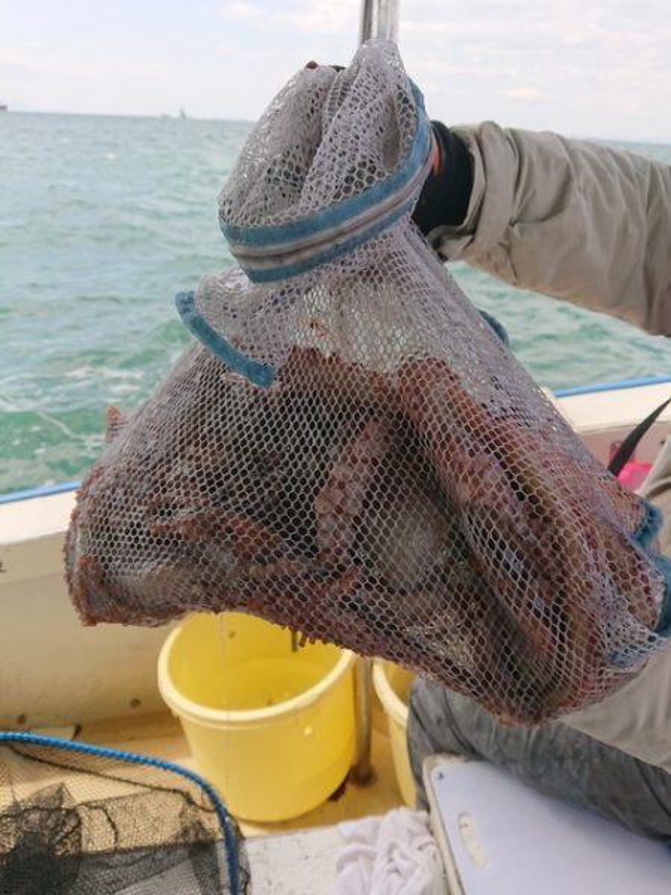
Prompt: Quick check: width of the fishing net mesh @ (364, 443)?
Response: 0.50 m

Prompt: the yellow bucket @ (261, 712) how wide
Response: 0.29 m

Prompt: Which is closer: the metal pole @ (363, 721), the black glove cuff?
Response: the black glove cuff

